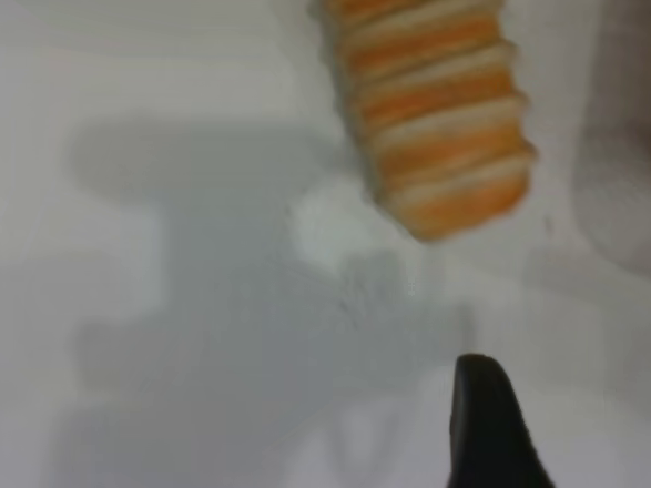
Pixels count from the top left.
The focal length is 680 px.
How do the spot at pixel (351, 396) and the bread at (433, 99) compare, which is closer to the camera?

the bread at (433, 99)

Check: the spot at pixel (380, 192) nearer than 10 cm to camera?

nope

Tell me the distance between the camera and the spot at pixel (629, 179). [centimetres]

approx. 28.8 cm

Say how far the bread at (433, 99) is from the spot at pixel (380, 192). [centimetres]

approx. 4.0 cm

